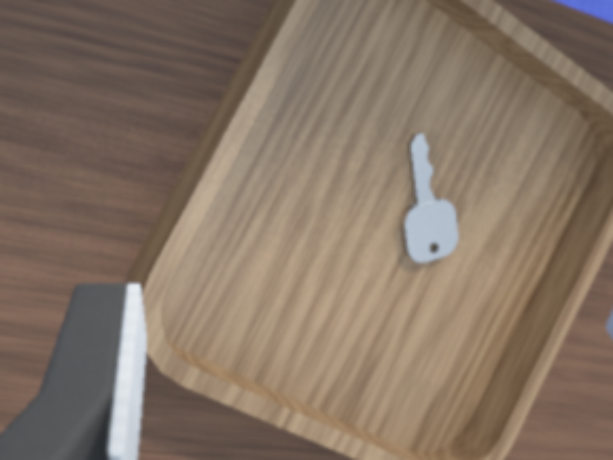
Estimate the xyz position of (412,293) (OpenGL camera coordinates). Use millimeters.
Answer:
(37, -22, -270)

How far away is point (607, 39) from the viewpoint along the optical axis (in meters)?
0.290

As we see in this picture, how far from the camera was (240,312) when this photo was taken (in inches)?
9.50

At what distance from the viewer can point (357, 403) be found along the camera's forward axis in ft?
0.883

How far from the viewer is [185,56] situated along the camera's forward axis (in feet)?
0.715

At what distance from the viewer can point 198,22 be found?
0.713 feet

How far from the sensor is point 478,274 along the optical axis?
11.07 inches

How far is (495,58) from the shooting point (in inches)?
10.44

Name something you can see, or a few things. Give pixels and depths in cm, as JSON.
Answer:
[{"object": "key", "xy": [425, 210], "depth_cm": 26.1}, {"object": "tray", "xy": [334, 191], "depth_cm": 24.7}]

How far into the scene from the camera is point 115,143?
21.4 cm
